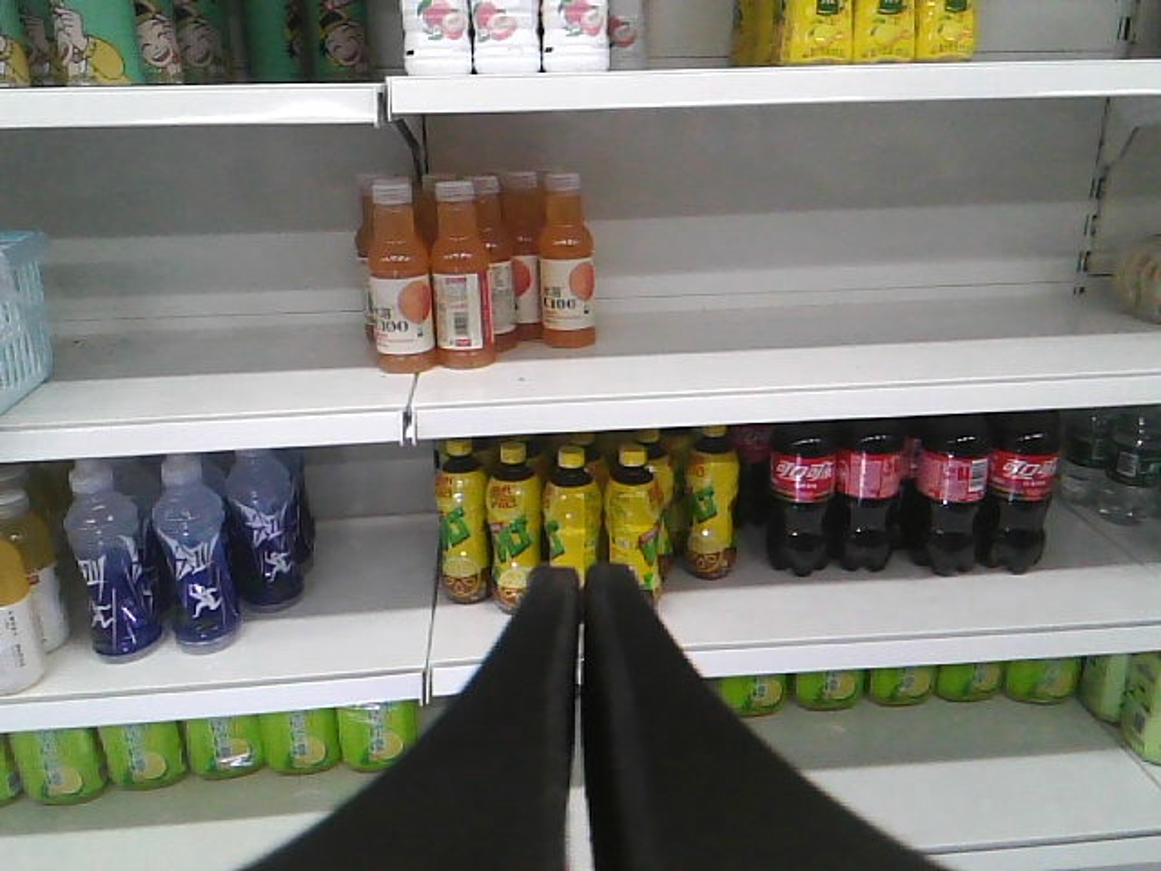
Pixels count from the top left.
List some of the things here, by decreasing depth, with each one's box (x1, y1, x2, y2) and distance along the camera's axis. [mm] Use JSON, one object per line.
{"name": "green can", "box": [936, 662, 1005, 702], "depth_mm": 1256}
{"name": "green can", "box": [1005, 657, 1081, 704], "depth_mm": 1246}
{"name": "green can", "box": [715, 675, 787, 717], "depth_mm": 1244}
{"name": "green can", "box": [259, 710, 341, 775], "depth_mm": 1157}
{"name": "green can", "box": [336, 700, 419, 771], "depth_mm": 1156}
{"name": "green can", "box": [183, 715, 265, 780], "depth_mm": 1149}
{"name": "green can", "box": [98, 722, 187, 789], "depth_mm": 1134}
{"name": "green can", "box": [9, 728, 107, 806], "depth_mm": 1112}
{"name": "dark cola bottle", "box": [767, 423, 836, 577], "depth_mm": 1073}
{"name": "dark cola bottle", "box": [978, 412, 1061, 573], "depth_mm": 1068}
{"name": "orange sauce bottle", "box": [539, 172, 597, 348], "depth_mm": 1017}
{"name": "orange sauce bottle", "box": [470, 174, 519, 352], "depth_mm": 994}
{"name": "blue bottle", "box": [152, 455, 241, 653], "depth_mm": 962}
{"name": "blue bottle", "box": [63, 459, 163, 662], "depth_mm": 949}
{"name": "orange sauce bottle", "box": [432, 181, 497, 368], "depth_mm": 942}
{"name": "orange sauce bottle", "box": [368, 178, 437, 374], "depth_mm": 932}
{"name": "green can", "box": [51, 0, 145, 85], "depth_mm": 767}

